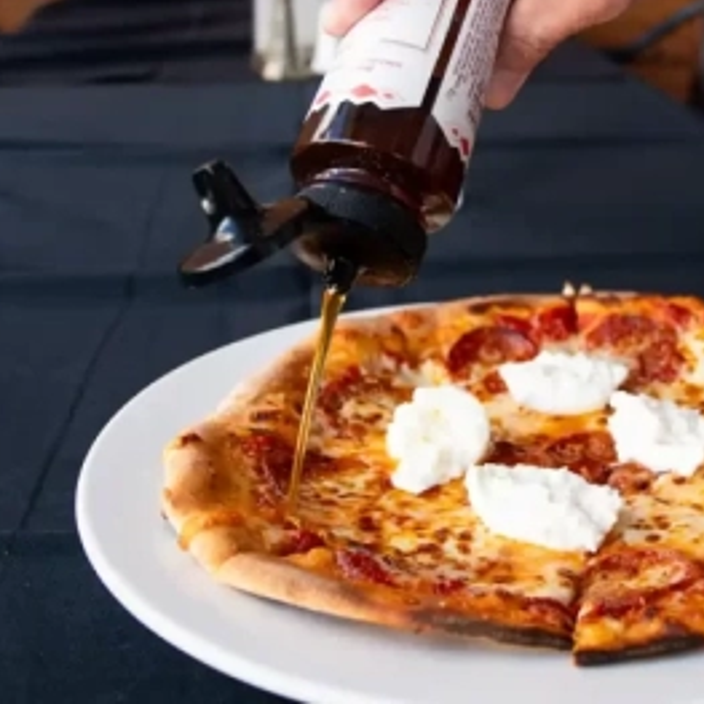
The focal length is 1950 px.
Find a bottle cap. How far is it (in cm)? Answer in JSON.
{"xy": [303, 231], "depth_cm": 62.9}
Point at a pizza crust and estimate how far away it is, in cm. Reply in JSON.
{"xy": [467, 622], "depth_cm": 57.0}
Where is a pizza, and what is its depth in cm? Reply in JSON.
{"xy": [568, 475], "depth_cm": 67.1}
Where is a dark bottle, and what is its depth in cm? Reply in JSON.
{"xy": [381, 129], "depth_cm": 64.7}
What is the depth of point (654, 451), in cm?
70.4
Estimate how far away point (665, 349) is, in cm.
79.6
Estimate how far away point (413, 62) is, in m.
0.665
